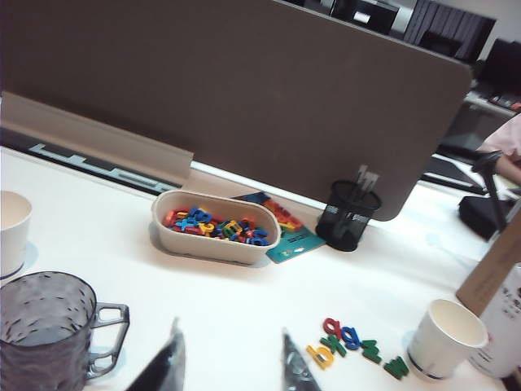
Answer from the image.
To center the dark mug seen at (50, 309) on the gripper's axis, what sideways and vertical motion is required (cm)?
left by 18.9cm; down by 18.2cm
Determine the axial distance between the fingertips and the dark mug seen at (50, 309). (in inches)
6.5in
